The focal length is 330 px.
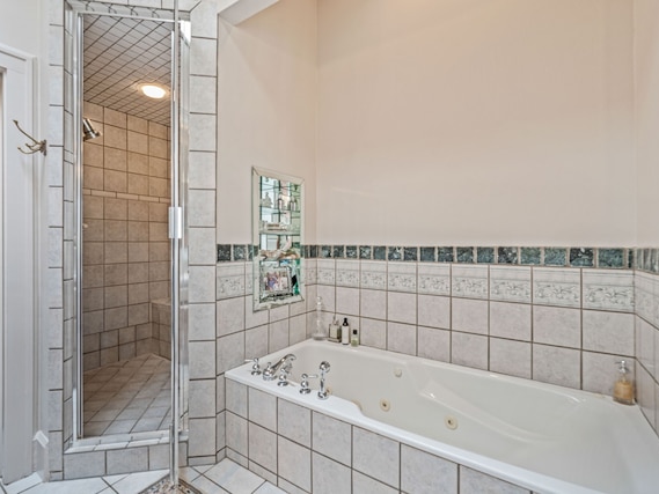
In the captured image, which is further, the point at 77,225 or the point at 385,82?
the point at 385,82

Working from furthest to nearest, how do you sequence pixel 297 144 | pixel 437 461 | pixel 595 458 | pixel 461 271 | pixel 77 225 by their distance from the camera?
pixel 297 144, pixel 461 271, pixel 77 225, pixel 595 458, pixel 437 461

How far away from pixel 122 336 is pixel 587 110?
277 cm

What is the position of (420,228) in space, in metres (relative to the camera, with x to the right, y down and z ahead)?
(0.55, -0.11, 2.04)

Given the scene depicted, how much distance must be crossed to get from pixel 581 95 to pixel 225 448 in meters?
2.47

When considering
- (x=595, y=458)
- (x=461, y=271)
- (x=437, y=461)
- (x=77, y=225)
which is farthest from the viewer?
(x=461, y=271)

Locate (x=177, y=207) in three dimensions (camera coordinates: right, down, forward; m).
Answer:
(-0.65, -0.17, 1.38)

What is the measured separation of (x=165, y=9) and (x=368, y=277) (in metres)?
1.84

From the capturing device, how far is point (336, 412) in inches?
53.1

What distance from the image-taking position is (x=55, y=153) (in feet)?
4.96

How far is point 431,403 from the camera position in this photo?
1.81m

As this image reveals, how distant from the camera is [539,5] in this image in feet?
5.53

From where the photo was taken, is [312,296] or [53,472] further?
[312,296]

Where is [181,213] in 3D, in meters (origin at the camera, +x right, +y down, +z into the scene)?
(-0.66, -0.15, 1.43)

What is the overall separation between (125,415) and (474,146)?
245cm

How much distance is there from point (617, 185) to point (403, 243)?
102cm

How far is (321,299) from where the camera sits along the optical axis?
94.8 inches

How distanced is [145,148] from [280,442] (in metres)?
1.76

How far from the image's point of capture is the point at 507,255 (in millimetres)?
1774

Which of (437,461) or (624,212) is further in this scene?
(624,212)

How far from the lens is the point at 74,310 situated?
5.18 ft

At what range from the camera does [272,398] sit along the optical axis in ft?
5.02

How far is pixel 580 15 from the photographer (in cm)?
160
